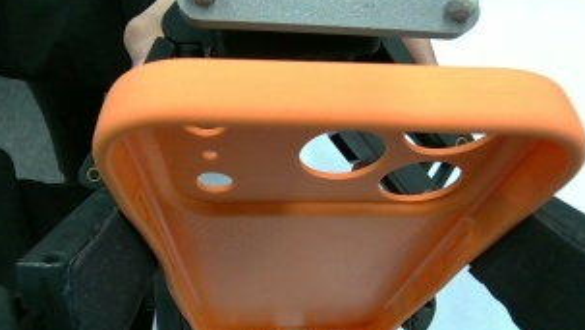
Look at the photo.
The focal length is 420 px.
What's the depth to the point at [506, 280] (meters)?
0.086 meters.

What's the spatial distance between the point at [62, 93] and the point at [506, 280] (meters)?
0.494 meters.

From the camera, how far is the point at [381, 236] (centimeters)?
9.2 centimeters.

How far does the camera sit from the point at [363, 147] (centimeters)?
14.0 centimeters.

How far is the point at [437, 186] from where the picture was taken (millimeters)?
136 millimeters.

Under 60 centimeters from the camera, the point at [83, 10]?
Yes.

